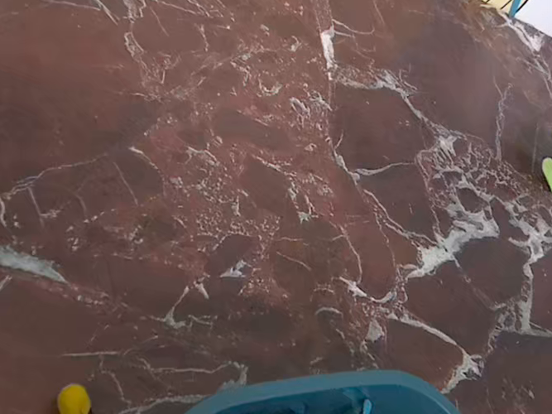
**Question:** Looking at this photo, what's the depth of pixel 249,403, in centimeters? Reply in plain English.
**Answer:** The distance from the camera to pixel 249,403 is 21.6 centimeters.

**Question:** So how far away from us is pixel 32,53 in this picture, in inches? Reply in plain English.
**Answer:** Pixel 32,53 is at a depth of 11.7 inches.

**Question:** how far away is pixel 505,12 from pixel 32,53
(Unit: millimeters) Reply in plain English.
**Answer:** The straight-line distance between pixel 32,53 and pixel 505,12 is 504 millimeters.

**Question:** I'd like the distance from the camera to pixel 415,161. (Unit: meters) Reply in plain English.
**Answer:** The z-distance from the camera to pixel 415,161 is 0.418 meters.

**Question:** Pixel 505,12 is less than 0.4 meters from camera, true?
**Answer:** no

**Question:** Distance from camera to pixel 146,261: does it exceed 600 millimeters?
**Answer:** no

